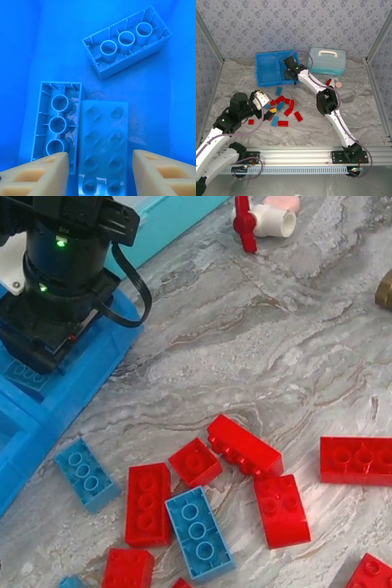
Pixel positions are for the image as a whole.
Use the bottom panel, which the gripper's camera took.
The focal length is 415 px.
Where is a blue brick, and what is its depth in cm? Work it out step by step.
Pixel: (200, 532)
Edge pixels: (180, 495), (214, 575)
Apparent size = sqrt((214 - 180)^2 + (575 - 495)^2) = 87 px
Real size ≈ 6.6 cm
Depth = focal length * real size / apparent size = 415 * 6.6 / 87 = 31.5 cm
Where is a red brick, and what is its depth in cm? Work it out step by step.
Pixel: (367, 459)
Edge pixels: (366, 436), (366, 485)
Apparent size = 485 - 436 = 49 px
Real size ≈ 3.7 cm
Depth = focal length * real size / apparent size = 415 * 3.7 / 49 = 31.3 cm
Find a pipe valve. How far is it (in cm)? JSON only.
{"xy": [261, 219], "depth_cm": 49.9}
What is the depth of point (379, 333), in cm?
39.8
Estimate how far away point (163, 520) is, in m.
0.318
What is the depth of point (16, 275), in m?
0.325
